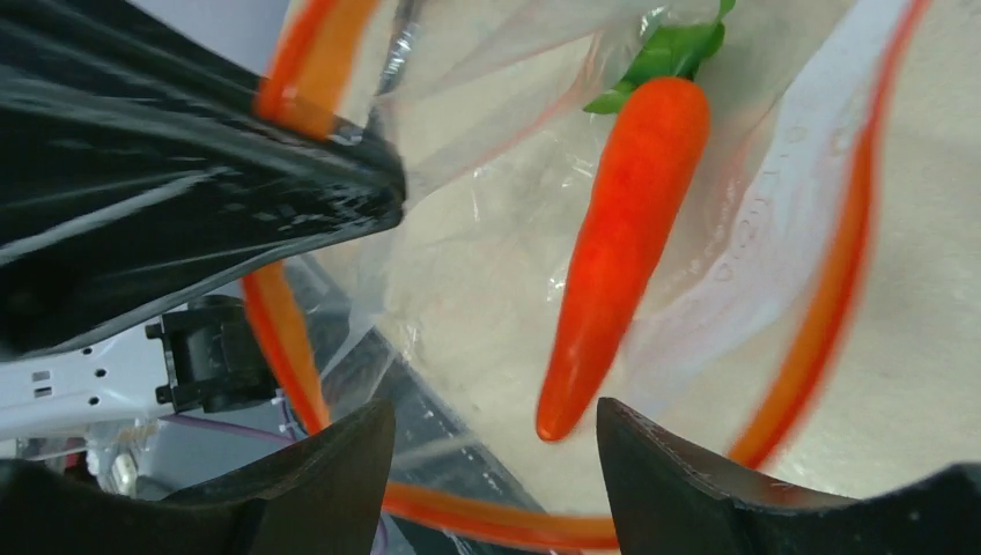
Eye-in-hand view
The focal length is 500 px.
**How far is the carrot near x=658, y=135 from where the fingertips are? In mm, please.**
154mm.

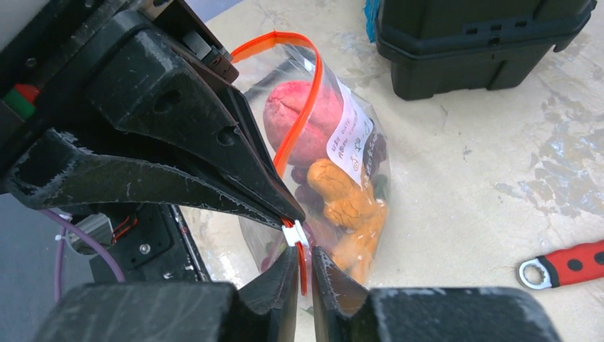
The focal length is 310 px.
**How far is the black toolbox near x=458, y=44 from where the fingertips are? In mm, please.**
302mm.

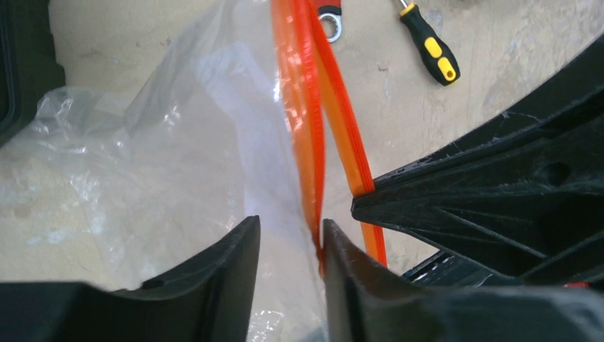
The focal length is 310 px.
**How far is the screwdriver near x=439, y=60 from where the fingertips are? In mm, please.**
292mm.

